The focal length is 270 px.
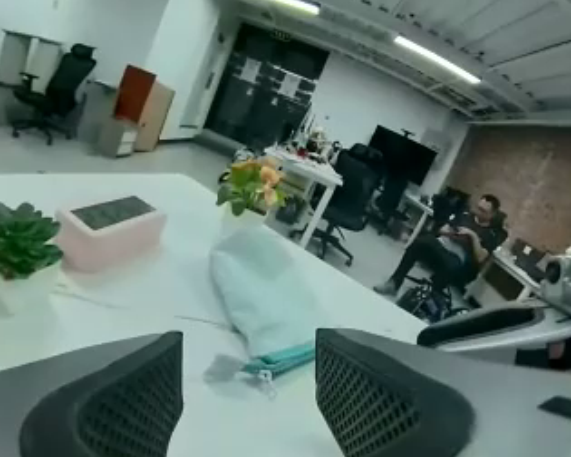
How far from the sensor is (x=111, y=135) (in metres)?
2.378

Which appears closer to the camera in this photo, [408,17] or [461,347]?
[461,347]

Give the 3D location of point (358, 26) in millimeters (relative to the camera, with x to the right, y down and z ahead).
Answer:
(1137, -2885, 3340)

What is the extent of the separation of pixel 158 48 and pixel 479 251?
13.144 ft

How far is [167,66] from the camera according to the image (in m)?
2.948

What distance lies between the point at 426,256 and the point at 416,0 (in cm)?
274.6

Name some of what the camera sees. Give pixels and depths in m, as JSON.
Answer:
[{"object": "pouch", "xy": [265, 287], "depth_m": 0.332}]

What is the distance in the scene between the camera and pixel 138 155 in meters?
2.913

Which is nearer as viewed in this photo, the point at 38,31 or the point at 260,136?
the point at 38,31

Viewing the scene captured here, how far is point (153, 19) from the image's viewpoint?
2.350m

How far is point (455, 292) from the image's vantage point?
318.4cm

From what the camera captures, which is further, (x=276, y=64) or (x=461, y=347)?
(x=276, y=64)

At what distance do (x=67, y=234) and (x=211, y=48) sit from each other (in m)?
4.692

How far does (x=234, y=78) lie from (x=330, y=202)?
11.170 feet

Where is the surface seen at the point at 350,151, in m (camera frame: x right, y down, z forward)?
(0.686, -0.785, 2.748)

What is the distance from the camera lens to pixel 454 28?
2.525 metres

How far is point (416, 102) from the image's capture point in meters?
4.411

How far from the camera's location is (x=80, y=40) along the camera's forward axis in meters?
2.316
